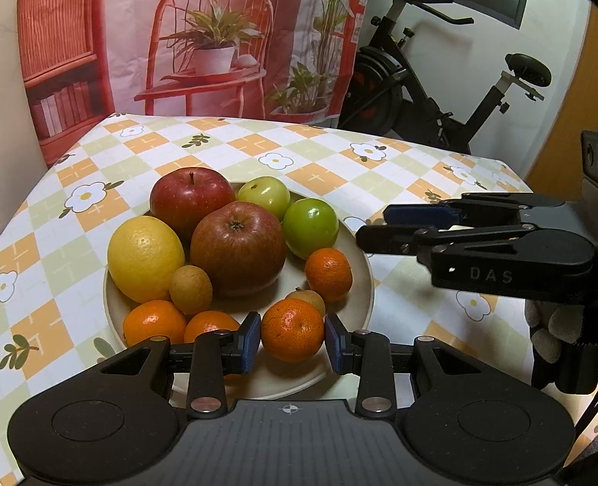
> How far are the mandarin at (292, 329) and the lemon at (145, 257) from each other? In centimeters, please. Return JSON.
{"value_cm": 9.8}
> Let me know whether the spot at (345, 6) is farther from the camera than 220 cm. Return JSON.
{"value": false}
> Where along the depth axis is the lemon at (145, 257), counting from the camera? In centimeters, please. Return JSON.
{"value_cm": 15.9}
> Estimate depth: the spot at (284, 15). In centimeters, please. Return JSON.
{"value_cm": 74.1}
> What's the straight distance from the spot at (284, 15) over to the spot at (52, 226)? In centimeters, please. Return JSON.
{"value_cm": 92.7}
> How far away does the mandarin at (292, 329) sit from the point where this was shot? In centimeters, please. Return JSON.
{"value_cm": 14.0}
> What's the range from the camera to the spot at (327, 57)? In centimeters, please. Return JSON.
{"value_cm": 100.3}
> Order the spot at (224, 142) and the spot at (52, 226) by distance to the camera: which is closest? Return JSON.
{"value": "spot at (52, 226)"}
